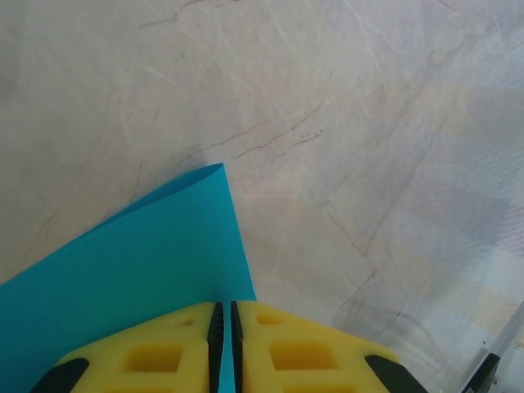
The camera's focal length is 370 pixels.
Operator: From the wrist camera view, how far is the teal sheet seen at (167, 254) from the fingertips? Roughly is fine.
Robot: 3 centimeters.
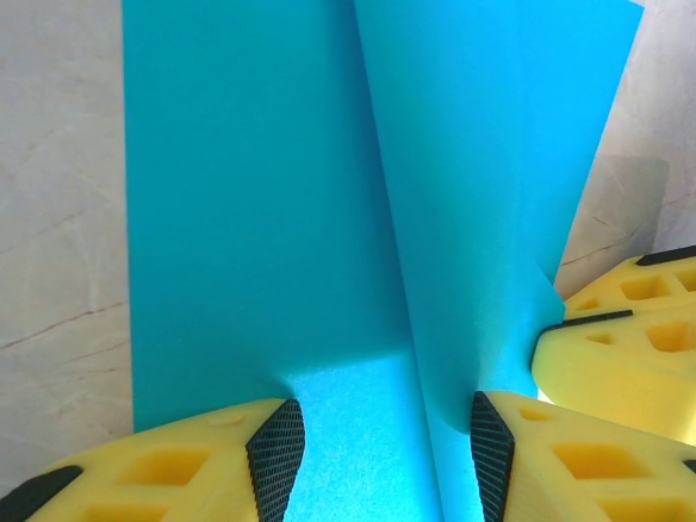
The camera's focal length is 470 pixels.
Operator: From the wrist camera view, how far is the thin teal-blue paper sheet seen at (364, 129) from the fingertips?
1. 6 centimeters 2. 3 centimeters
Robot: 1. 6 centimeters
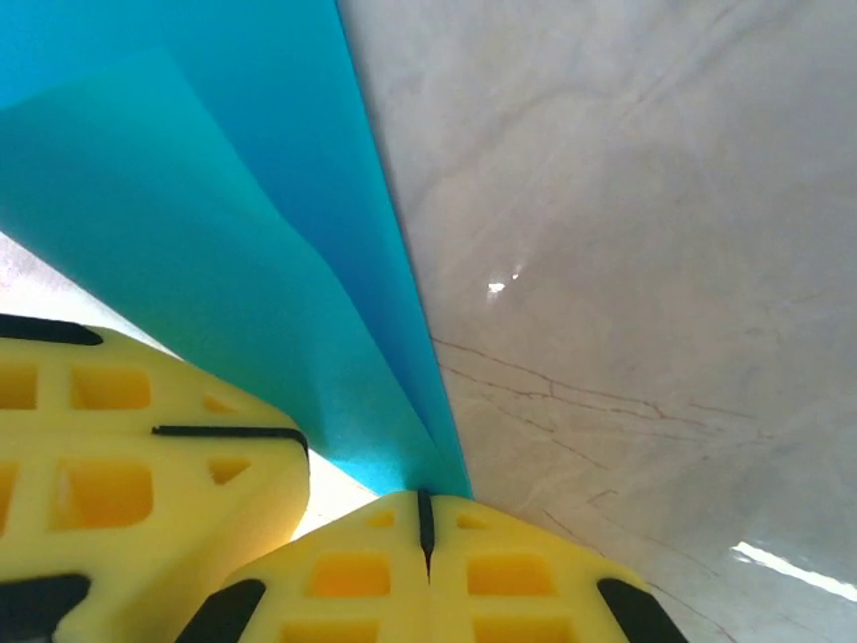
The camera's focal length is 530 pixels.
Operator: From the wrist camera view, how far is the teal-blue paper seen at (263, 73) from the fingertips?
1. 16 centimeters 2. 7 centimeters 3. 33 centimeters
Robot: 2. 7 centimeters
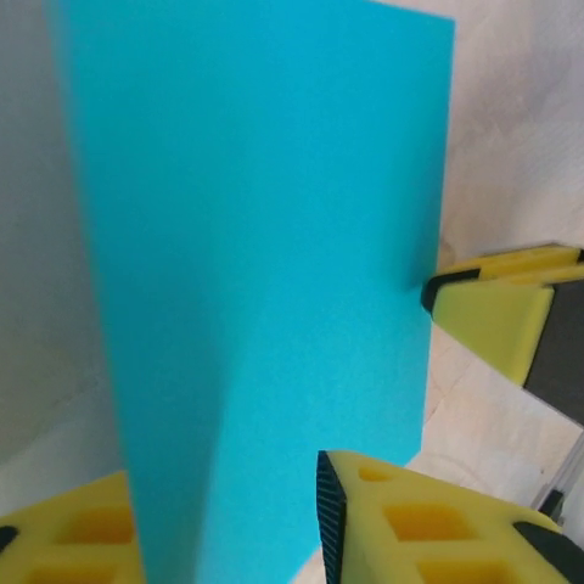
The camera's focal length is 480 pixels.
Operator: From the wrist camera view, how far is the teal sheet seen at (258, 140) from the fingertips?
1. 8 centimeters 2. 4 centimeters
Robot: 1. 8 centimeters
